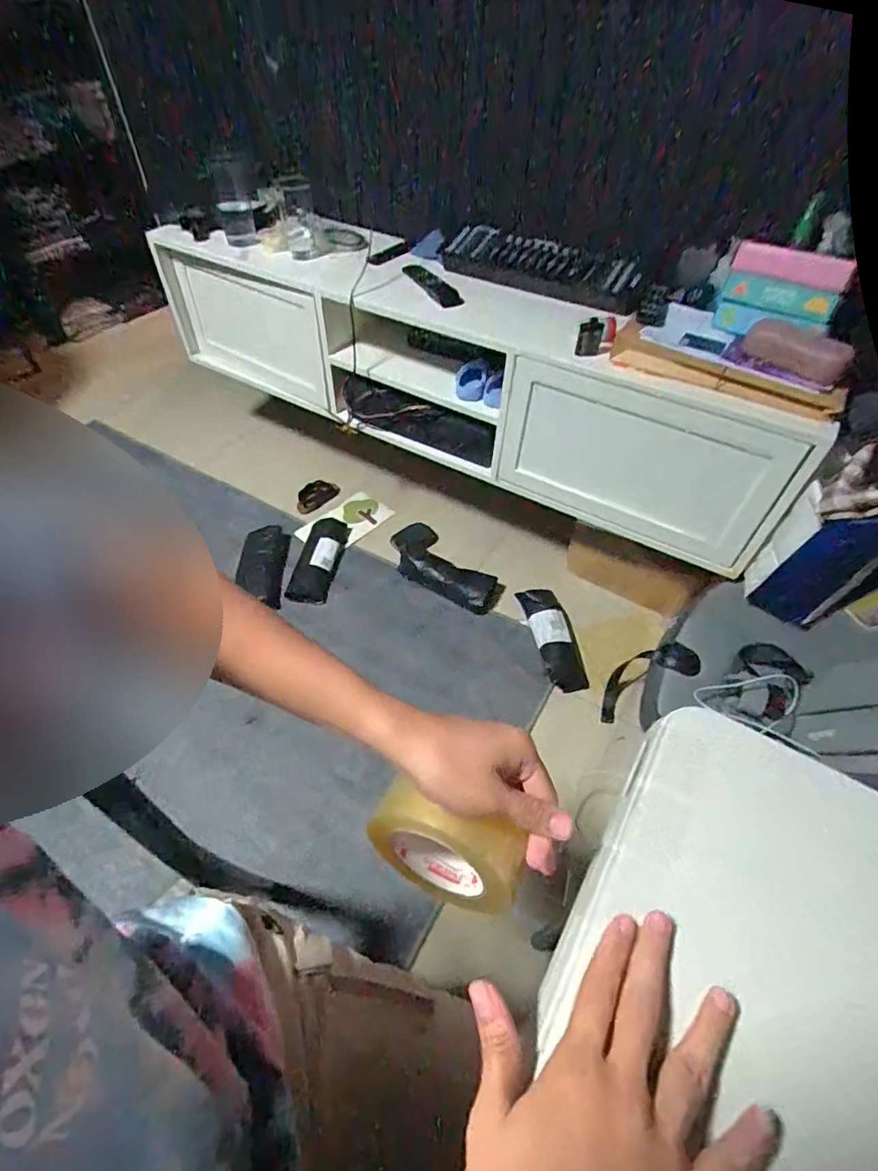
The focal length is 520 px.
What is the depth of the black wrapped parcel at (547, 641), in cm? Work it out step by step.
Endpoints: (534, 589), (576, 692)
Real size: about 28.6 cm
Apparent size = sqrt((576 - 534)^2 + (692 - 589)^2) = 111 px
Depth = focal length * real size / apparent size = 520 * 28.6 / 111 = 134.0 cm
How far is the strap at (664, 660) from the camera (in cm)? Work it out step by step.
Endpoints: (600, 711), (698, 656)
Real size: about 25.3 cm
Apparent size = sqrt((698 - 600)^2 + (711 - 656)^2) = 112 px
Depth = focal length * real size / apparent size = 520 * 25.3 / 112 = 117.5 cm
